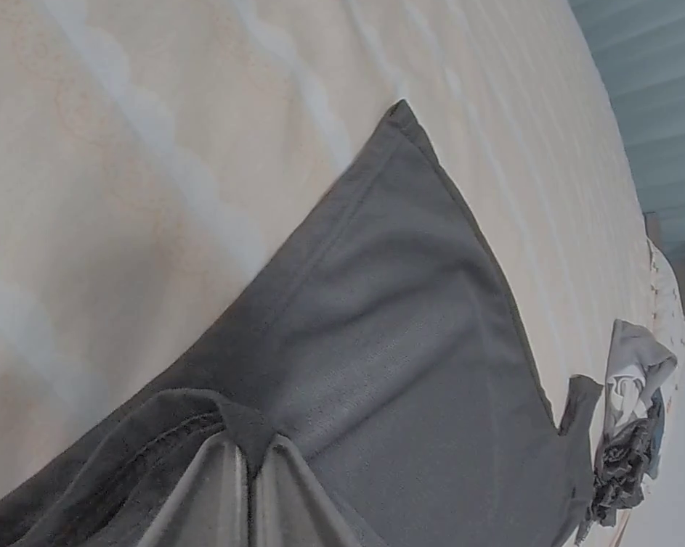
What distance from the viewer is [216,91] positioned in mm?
137

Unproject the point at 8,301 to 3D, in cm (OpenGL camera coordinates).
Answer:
(-9.8, -1.0, -8.4)

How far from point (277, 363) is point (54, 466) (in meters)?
0.089

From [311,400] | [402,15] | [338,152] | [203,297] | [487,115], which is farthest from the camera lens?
[487,115]

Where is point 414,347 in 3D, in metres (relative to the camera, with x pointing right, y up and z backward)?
(0.039, -0.040, -0.208)

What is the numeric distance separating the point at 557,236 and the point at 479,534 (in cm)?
31.0

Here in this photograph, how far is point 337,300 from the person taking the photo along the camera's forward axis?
17.0 centimetres

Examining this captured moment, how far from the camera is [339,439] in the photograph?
0.170 m

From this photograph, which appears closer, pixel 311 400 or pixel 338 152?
pixel 311 400

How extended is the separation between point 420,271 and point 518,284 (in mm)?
156

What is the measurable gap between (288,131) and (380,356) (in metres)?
0.116

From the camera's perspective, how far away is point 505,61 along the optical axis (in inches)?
14.57

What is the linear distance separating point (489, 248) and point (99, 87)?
258 mm

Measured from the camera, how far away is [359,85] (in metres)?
0.196

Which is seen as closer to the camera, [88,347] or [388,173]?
[88,347]

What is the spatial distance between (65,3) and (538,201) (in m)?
0.416

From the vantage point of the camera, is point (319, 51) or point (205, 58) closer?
point (205, 58)

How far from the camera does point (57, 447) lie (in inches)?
3.65

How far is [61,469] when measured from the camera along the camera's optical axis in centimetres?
9.1

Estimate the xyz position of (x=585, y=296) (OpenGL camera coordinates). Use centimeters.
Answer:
(34.0, -3.5, -50.2)

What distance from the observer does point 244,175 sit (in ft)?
0.473

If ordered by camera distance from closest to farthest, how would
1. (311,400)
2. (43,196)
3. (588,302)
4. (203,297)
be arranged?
(43,196)
(203,297)
(311,400)
(588,302)

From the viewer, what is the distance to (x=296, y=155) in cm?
16.3
